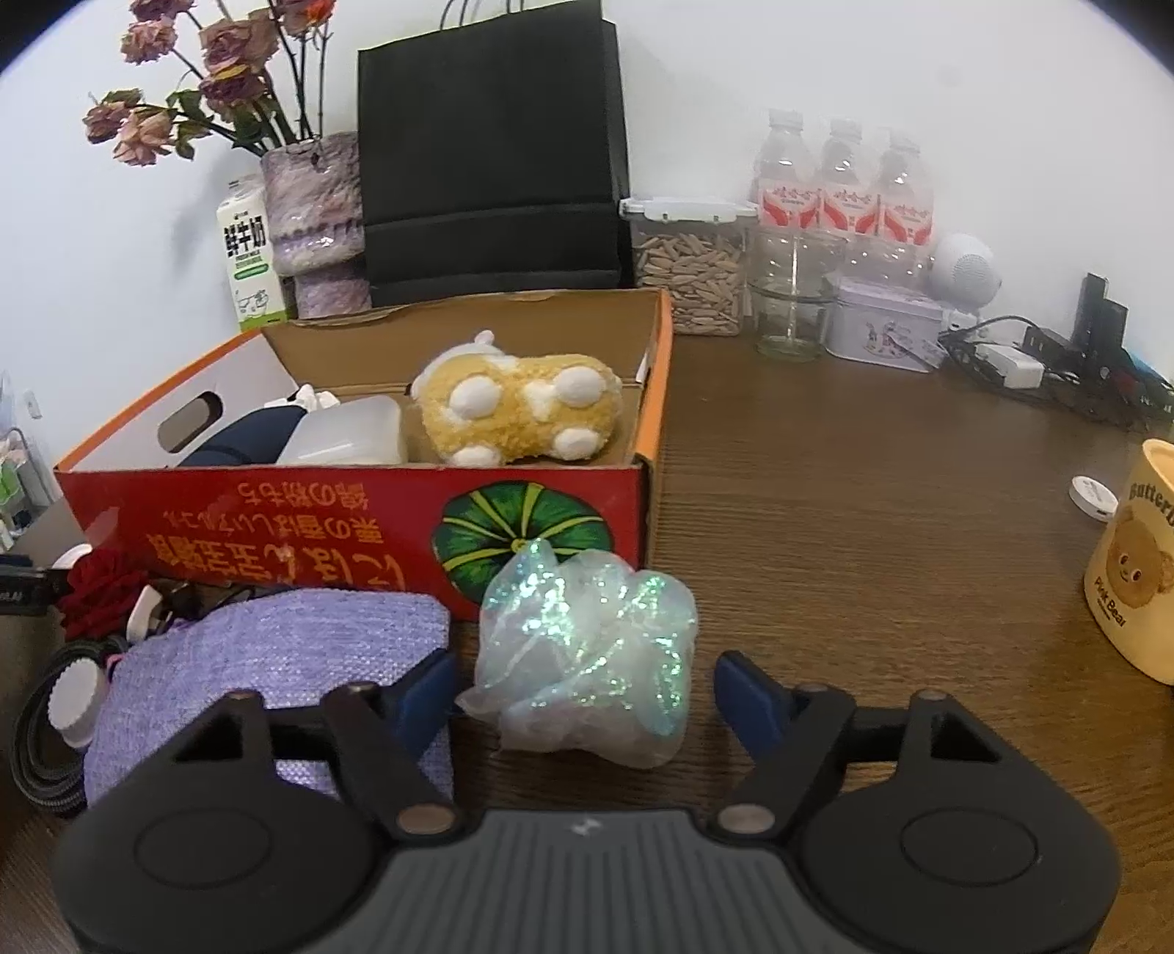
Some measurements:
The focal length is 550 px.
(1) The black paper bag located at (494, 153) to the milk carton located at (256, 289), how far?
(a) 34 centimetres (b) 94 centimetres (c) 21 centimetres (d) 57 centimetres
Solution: a
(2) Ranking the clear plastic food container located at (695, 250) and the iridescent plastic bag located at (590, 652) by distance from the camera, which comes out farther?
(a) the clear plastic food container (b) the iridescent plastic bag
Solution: a
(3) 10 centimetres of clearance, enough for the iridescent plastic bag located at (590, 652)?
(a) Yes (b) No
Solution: a
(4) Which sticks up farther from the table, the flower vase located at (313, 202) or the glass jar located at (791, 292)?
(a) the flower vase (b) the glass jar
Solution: a
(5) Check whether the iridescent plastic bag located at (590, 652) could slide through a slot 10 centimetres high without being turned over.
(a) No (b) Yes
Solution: b
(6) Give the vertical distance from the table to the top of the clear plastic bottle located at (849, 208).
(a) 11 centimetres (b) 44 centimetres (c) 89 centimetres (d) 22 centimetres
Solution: d
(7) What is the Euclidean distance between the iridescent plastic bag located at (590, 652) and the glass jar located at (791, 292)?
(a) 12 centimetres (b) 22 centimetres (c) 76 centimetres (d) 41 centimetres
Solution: d
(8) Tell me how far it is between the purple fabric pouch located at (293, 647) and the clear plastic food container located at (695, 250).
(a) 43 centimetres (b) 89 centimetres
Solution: a
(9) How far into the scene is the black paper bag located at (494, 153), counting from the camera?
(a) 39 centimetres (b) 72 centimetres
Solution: a
